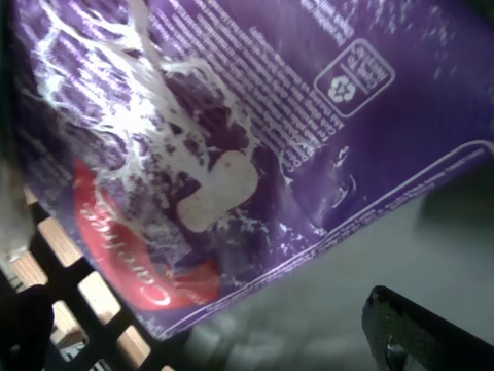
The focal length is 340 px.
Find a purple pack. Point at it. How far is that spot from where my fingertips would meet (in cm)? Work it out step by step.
Where the fingertips would meet: pixel (202, 304), depth: about 9.5 cm
Purple pack: pixel (239, 124), depth: about 7.0 cm
Ahead = object depth - fingertip depth = 7.0 - 9.5 = -2.5 cm
Right of the fingertips: about 0.8 cm
Down from the fingertips: about -4.7 cm
Straight-line distance = sqrt(ahead^2 + right^2 + down^2) = sqrt((-2.5)^2 + 0.8^2 + (-4.7)^2) = 5.4 cm
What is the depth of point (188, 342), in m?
0.190
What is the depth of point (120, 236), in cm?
10.6
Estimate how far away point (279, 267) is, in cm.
8.5
